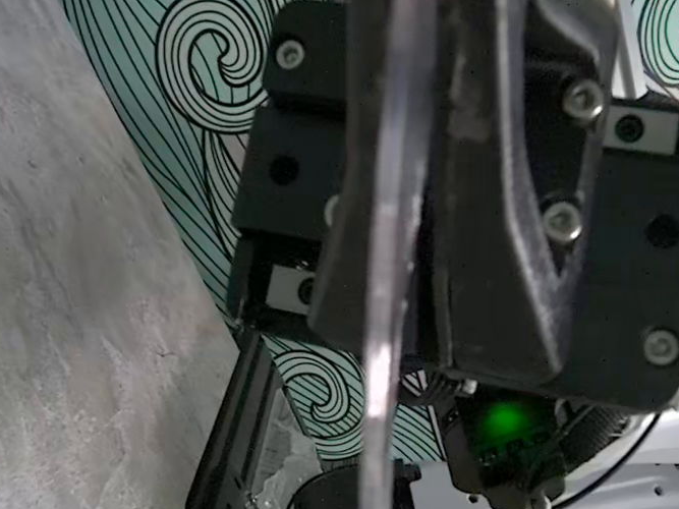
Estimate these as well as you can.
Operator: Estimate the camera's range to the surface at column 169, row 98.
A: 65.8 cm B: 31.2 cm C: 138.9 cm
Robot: A
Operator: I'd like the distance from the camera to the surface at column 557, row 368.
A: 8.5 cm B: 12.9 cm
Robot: B
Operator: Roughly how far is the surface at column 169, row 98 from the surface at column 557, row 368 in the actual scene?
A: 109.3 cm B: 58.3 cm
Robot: B
